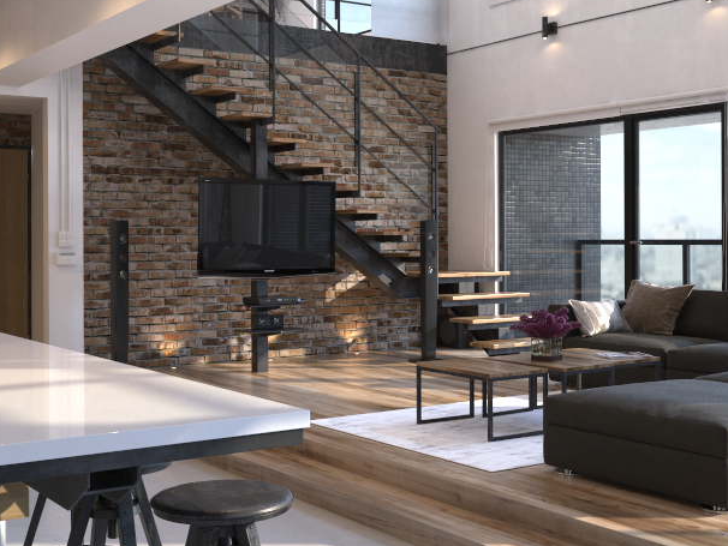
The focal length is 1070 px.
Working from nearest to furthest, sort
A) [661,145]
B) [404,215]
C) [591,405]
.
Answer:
[591,405]
[661,145]
[404,215]

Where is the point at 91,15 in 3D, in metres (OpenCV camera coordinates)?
(-1.48, -1.40, 5.76)

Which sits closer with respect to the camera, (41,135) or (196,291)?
(196,291)

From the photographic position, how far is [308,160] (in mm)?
9558

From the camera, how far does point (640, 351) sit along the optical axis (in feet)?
22.6

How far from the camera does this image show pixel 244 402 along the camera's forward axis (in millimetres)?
2313

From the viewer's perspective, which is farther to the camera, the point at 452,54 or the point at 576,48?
the point at 452,54

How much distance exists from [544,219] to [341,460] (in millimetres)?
4644

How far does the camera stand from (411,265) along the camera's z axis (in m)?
10.2

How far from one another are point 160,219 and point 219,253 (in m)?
0.98

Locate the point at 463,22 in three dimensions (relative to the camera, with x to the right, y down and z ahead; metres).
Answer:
(0.96, -2.42, 10.20)

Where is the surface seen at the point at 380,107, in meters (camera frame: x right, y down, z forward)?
(0.14, -1.38, 8.81)

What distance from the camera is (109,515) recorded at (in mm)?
3094

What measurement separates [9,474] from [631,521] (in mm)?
2711

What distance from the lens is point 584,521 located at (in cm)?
398

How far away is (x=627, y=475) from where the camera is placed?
173 inches

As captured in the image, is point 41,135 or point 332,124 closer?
point 332,124

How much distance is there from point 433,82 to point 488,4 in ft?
3.05

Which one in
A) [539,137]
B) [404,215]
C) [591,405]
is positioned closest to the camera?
[591,405]

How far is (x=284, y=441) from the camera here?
7.16 feet

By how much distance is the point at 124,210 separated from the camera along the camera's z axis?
8607 mm

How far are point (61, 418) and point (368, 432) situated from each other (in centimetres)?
375

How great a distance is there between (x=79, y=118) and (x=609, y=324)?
436 cm
